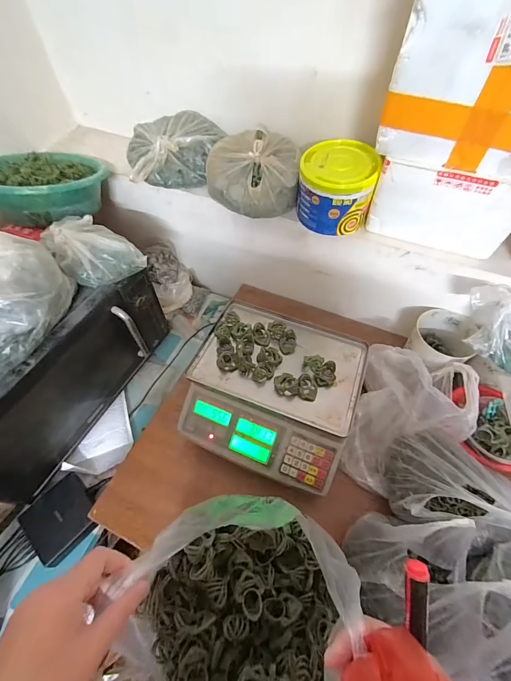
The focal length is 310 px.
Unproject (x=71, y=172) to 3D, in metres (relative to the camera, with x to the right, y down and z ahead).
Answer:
(-0.391, -0.356, 0.662)

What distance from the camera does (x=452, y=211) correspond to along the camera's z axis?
502 mm

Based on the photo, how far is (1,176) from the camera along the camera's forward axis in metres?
0.655

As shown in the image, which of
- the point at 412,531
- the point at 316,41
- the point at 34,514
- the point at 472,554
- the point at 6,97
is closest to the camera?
the point at 412,531

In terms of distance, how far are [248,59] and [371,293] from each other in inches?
21.18

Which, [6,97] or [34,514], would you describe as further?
[6,97]

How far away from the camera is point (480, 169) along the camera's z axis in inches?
17.45

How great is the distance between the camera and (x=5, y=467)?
0.544 m

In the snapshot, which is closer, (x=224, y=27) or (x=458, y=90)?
(x=458, y=90)

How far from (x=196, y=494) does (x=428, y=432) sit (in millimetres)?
417

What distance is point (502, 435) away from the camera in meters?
0.509

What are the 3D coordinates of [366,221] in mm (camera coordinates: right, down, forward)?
(210, -225, 590)

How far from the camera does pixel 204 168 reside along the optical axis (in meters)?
0.650

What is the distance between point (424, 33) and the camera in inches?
14.20

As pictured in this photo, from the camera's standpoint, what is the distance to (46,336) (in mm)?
479

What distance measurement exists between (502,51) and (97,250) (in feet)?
2.004

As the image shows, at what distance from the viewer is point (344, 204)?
538 mm

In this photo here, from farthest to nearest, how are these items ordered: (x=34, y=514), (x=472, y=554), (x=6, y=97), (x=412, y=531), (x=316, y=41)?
(x=6, y=97), (x=316, y=41), (x=34, y=514), (x=472, y=554), (x=412, y=531)

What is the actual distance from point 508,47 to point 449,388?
47.5 centimetres

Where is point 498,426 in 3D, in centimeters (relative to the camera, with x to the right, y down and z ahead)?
(40.8, 14.5, 52.4)

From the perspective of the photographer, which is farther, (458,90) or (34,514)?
(34,514)

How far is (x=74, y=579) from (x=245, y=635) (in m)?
0.208

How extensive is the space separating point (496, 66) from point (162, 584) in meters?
0.706
